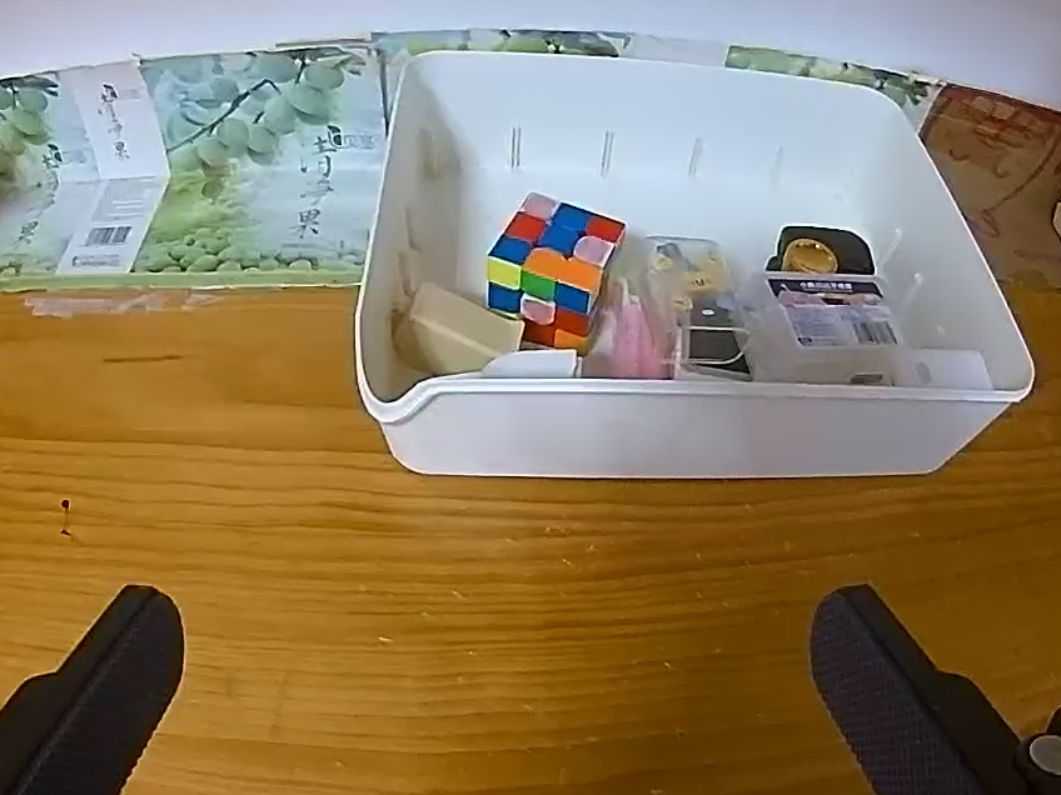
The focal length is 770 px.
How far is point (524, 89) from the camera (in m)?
0.444
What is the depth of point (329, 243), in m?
0.453
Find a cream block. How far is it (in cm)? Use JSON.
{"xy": [457, 328], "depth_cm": 36.0}
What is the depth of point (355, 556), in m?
0.335
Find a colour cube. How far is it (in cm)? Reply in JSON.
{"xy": [553, 268], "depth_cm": 36.6}
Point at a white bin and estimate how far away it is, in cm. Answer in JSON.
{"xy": [688, 434], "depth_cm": 31.8}
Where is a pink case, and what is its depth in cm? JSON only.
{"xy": [634, 340], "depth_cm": 38.1}
